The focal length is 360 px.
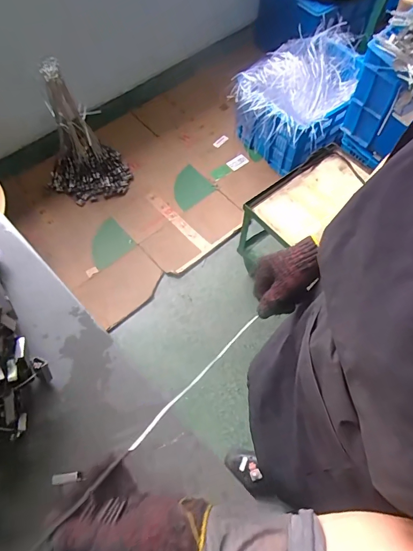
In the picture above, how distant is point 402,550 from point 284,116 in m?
1.417

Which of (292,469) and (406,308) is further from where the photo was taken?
(292,469)

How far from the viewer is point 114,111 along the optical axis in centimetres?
184.8

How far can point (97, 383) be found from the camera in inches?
21.57

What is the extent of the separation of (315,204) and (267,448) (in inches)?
29.84

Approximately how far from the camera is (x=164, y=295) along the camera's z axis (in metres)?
1.438

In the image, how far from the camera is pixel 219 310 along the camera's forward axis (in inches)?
55.76

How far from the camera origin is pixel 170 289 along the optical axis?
1.449 metres

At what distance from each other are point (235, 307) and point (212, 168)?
0.732 metres

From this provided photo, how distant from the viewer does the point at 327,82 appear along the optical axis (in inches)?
62.76

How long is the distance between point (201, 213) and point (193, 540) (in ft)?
4.617

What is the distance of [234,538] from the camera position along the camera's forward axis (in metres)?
0.310

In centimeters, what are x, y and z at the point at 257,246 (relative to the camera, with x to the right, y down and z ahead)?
(19.7, -11.2, 140.1)

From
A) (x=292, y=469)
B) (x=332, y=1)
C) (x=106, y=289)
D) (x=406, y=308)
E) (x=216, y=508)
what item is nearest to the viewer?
(x=406, y=308)

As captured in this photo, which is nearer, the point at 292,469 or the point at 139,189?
the point at 292,469

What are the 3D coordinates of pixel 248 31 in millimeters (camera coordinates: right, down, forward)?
(236, -1376, 2052)

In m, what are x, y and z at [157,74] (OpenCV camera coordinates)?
(-0.252, -1.025, 1.855)

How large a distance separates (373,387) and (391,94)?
1.128 metres

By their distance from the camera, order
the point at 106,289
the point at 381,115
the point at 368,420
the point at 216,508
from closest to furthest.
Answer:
1. the point at 368,420
2. the point at 216,508
3. the point at 381,115
4. the point at 106,289

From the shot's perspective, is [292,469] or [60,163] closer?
[292,469]

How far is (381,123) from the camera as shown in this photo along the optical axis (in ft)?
3.897

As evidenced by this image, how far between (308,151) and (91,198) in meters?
0.995

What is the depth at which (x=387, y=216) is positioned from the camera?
257 mm
